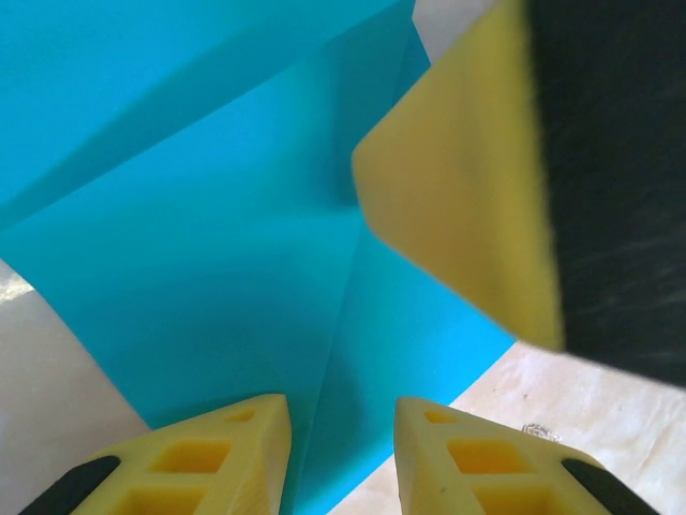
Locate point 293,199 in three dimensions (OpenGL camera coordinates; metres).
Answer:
(-0.009, 0.013, -0.090)

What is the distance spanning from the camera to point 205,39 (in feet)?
0.259

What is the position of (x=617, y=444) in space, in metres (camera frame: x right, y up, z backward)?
(0.100, -0.065, -0.148)

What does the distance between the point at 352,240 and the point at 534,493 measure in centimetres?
5.8

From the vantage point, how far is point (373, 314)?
0.101m

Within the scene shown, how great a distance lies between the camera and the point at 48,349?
2.92 inches

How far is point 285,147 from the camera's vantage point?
0.088 metres

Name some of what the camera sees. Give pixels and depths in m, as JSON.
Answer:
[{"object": "sheet", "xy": [214, 247], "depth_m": 0.084}]

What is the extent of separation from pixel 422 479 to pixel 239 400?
0.137 ft

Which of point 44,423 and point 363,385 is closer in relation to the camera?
point 44,423

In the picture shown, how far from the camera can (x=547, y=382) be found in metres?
0.129

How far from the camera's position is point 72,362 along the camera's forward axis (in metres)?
0.076

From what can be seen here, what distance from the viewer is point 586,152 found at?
0.032 metres

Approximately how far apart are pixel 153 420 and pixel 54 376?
2.0 cm

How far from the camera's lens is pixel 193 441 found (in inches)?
2.77

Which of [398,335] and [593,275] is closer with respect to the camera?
[593,275]

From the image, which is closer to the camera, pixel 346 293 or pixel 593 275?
pixel 593 275

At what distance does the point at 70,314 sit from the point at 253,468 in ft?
0.139
